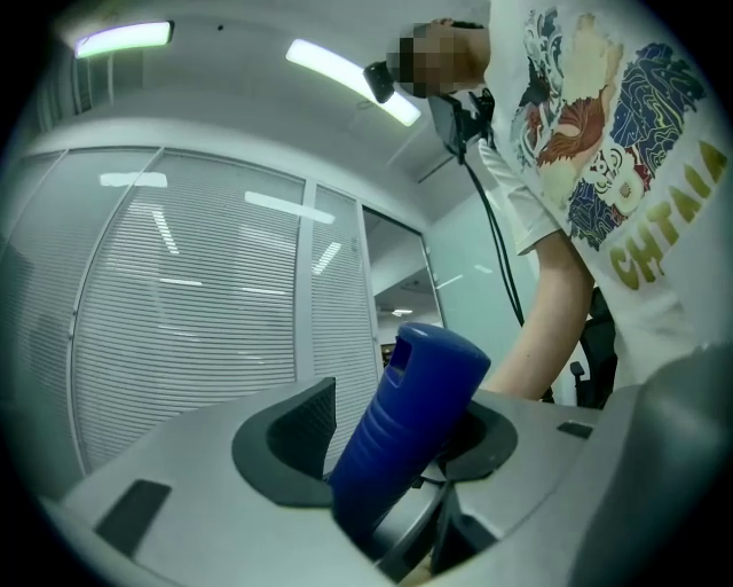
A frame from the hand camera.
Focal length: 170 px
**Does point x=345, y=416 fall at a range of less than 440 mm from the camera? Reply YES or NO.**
NO

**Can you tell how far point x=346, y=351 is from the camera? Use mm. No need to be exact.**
1041 mm.

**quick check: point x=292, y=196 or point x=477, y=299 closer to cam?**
Should be point x=292, y=196.

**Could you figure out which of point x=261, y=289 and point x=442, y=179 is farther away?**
It's point x=442, y=179.

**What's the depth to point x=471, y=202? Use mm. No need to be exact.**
It's roughly 1711 mm from the lens.

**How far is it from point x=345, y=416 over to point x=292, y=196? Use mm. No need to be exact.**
Close to 1565 mm.

